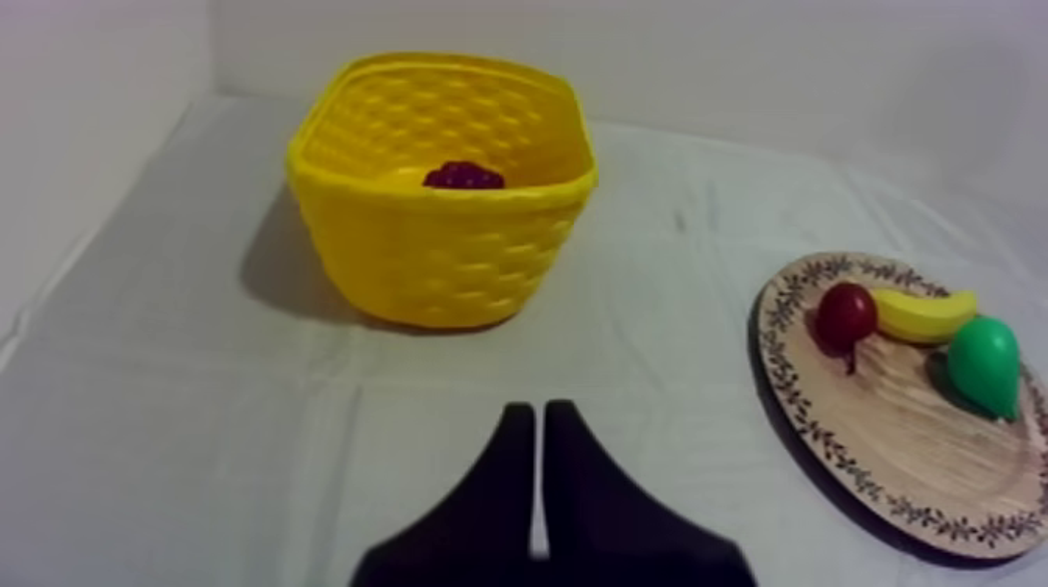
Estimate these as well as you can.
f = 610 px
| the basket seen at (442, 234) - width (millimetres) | 176 |
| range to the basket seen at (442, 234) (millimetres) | 333 |
